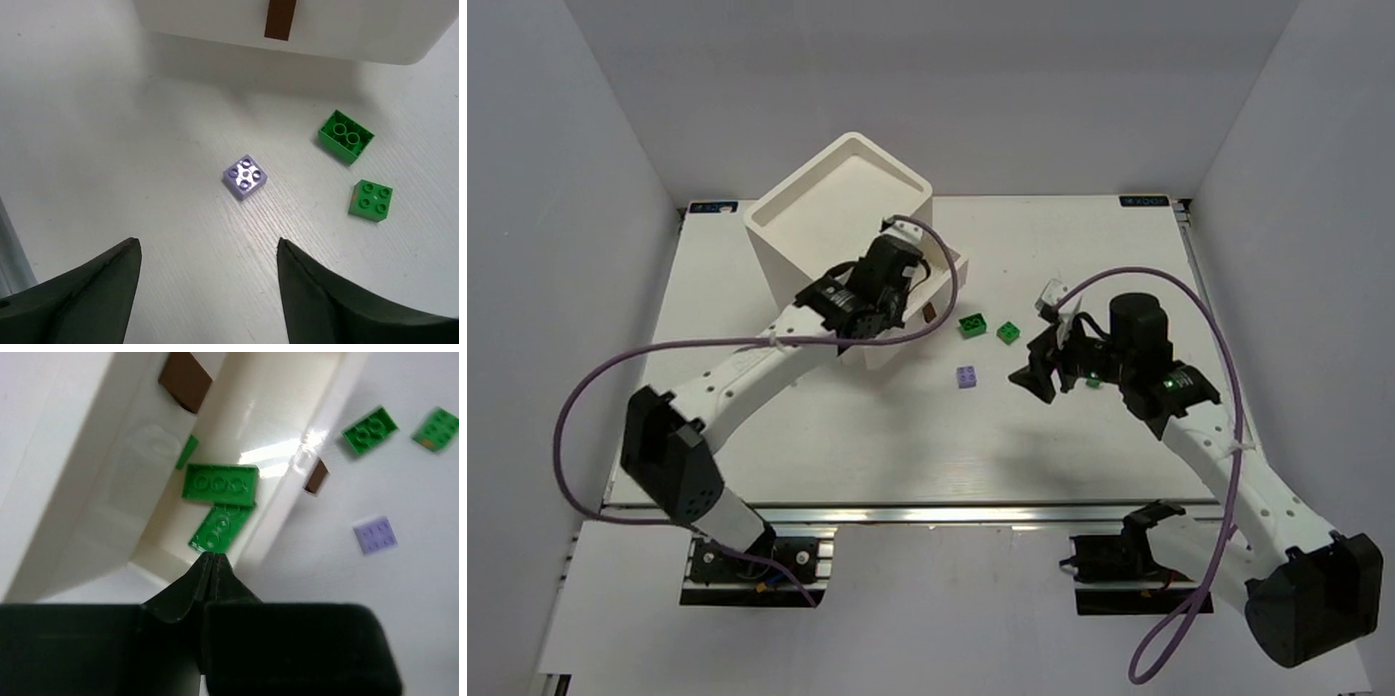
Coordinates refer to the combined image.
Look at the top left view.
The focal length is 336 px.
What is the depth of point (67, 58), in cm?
39.1
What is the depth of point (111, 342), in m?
0.116
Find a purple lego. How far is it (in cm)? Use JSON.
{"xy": [245, 177], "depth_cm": 32.9}
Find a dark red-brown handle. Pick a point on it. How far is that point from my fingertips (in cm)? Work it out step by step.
Where the fingertips would meet: at (208, 247), depth ≈ 14.9 cm
Dark red-brown handle: at (279, 17), depth ≈ 25.3 cm
Ahead = object depth - fingertip depth = 25.3 - 14.9 = 10.4 cm
Right of the fingertips ≈ 5.0 cm
Down from the fingertips ≈ -16.3 cm
Total distance = √(ahead² + right² + down²) = √(10.4² + 5.0² + (-16.3)²) = 20.0 cm
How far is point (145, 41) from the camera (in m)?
0.395
